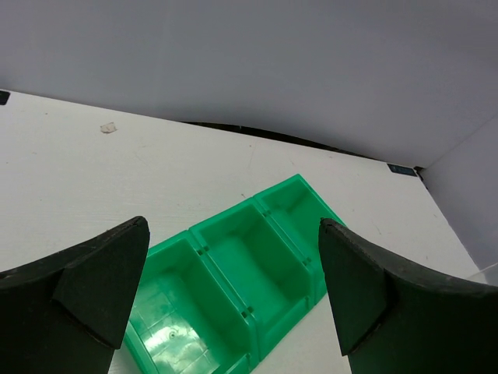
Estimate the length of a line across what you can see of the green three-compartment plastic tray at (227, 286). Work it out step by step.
Actual size ≈ 18.0 cm
Edge pixels: (202, 222), (269, 351)
Apparent size = √((269 − 202)² + (351 − 222)²) = 145 px
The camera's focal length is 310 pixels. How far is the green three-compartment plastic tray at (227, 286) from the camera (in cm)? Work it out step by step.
Distance = focal length × actual size ÷ apparent size = 310 × 18.0 ÷ 145 = 38.5 cm
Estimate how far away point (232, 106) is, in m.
0.666
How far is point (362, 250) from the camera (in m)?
0.099
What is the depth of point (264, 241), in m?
0.463
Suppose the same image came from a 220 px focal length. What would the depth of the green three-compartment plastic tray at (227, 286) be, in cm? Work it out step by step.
Distance = focal length × actual size ÷ apparent size = 220 × 18.0 ÷ 145 = 27.3 cm
